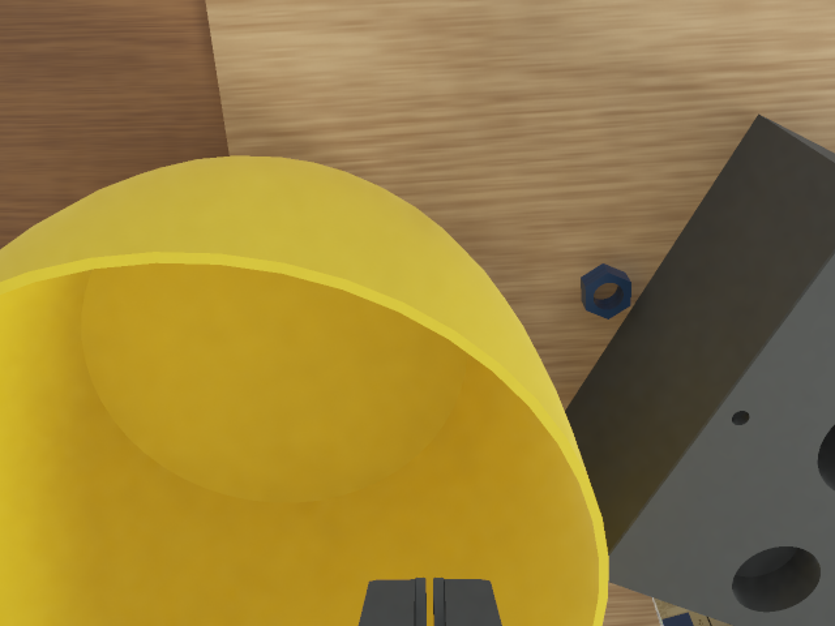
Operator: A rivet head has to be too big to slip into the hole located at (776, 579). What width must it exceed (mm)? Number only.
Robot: 28
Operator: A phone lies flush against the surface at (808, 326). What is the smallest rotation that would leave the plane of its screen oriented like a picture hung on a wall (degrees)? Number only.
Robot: 90
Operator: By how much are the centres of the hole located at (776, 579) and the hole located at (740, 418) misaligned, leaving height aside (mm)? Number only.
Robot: 66
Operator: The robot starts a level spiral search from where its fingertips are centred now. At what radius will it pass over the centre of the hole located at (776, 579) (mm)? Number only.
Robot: 157
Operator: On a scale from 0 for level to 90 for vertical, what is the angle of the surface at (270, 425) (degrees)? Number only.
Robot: 0
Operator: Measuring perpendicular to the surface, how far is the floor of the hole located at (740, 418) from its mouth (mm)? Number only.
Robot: 3
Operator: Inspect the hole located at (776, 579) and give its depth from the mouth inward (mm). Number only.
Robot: 16
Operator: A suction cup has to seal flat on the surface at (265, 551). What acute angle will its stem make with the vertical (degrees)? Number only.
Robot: 73
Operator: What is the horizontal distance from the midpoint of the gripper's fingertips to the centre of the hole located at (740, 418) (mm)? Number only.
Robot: 103
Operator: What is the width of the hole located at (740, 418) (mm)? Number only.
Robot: 5
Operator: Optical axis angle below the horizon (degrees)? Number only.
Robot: 63
